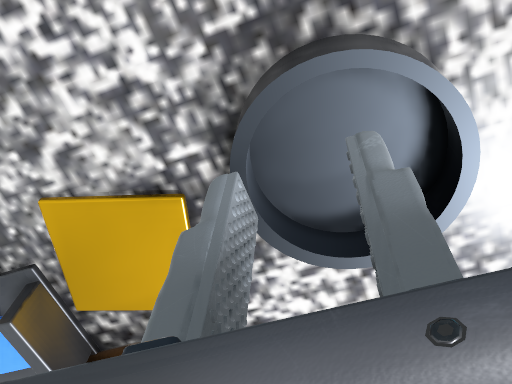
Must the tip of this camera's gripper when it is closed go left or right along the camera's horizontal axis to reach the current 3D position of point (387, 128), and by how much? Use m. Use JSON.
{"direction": "right", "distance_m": 0.054}

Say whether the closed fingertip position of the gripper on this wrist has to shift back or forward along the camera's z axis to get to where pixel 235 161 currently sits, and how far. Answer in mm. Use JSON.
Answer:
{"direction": "forward", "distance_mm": 76}

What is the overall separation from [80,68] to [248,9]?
93mm

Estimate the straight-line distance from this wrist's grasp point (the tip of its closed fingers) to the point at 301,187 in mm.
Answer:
109

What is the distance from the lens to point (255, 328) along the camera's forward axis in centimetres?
7.0

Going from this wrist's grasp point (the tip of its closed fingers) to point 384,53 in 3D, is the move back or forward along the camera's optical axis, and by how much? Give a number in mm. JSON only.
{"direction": "forward", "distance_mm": 45}

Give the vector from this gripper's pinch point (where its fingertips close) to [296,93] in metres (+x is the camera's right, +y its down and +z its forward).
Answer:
(0.006, -0.045, 0.081)

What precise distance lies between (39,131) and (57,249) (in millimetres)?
79

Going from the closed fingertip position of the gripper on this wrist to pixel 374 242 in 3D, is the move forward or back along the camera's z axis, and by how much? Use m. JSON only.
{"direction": "back", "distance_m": 0.057}

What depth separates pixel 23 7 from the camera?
0.23 m

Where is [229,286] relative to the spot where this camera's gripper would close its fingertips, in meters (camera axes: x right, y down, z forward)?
(-0.021, 0.028, -0.039)

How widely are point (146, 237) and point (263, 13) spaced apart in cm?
14.8

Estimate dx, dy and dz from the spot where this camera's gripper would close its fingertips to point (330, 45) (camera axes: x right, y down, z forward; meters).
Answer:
(0.019, -0.062, 0.057)

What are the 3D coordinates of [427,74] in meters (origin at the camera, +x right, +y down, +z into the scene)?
(0.074, -0.051, 0.203)

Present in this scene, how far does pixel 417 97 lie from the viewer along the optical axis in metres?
0.23

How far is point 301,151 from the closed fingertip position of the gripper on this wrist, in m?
0.10

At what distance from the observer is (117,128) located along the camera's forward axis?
25.9cm

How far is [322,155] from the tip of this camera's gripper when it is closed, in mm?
101

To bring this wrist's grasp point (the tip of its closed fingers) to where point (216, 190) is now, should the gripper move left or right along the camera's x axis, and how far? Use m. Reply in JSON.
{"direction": "left", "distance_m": 0.027}

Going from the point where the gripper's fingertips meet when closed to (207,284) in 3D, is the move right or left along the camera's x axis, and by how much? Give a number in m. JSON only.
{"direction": "left", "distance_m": 0.025}
